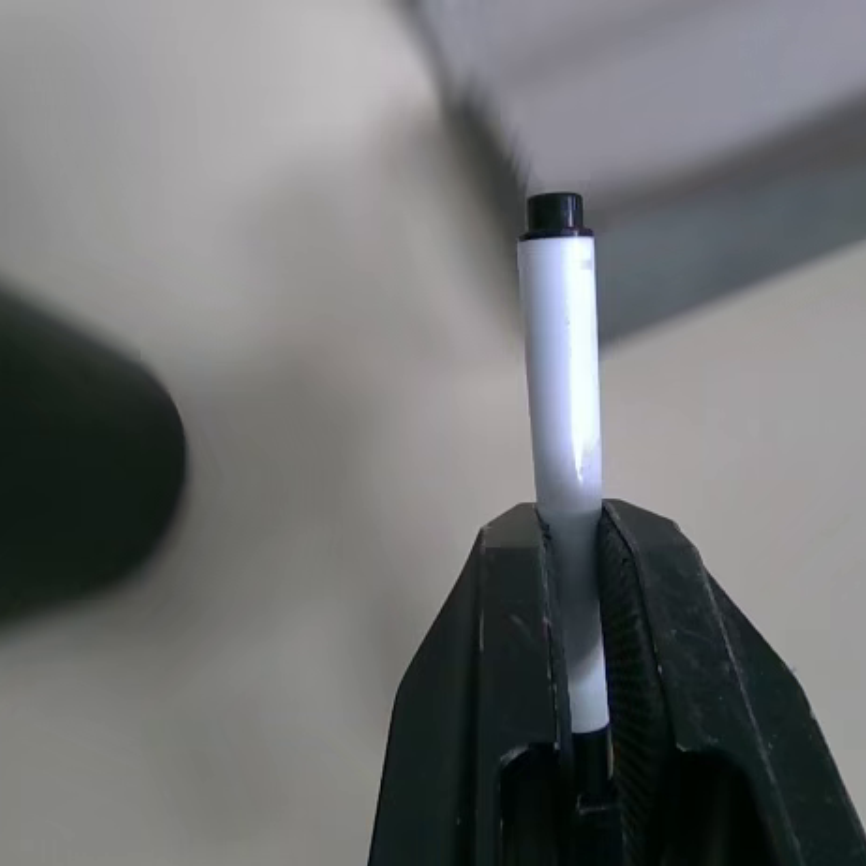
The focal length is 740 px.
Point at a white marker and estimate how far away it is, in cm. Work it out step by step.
Position in the image: (557, 252)
Edge pixels: (552, 193), (580, 734)
Apparent size = sqrt((580 - 552)**2 + (734 - 193)**2) = 542 px
Physical size ~ 6.6 cm
Depth = focal length * physical size / apparent size = 740 * 6.6 / 542 = 9.0 cm
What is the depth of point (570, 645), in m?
0.091
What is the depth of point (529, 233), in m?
0.090
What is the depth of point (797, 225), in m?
0.164
